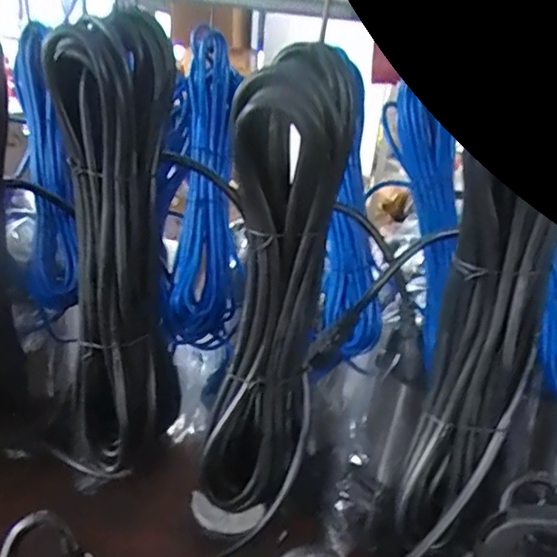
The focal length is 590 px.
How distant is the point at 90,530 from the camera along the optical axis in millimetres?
886

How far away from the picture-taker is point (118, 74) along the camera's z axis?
38.0 cm

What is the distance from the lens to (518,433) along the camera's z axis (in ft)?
2.590

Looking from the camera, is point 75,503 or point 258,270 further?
point 75,503

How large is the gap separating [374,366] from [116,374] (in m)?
0.491

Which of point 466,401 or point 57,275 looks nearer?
point 466,401

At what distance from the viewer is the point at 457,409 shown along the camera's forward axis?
42.8 cm

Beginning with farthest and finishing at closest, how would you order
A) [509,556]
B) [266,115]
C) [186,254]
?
[186,254]
[509,556]
[266,115]

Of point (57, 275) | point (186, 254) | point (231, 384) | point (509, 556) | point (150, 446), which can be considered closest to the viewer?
point (509, 556)

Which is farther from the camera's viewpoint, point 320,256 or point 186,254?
point 186,254

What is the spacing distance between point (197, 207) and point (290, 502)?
0.459m

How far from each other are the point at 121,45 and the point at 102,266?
0.159 meters

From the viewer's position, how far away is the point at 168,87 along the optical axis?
1.381 ft

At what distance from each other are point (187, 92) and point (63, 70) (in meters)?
0.347

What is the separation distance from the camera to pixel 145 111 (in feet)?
1.313

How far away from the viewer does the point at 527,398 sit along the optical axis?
0.778 m

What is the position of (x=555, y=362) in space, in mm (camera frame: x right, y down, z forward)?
(322, 98, 682)

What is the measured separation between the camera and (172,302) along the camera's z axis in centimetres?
74.5

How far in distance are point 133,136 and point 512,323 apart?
28.5 centimetres

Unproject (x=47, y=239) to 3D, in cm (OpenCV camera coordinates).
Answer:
(-32.1, -5.5, 81.5)

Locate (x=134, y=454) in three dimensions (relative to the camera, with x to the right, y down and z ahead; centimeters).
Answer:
(-22.6, 27.7, 91.8)

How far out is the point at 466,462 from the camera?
0.437m

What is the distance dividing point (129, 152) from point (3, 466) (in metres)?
0.740
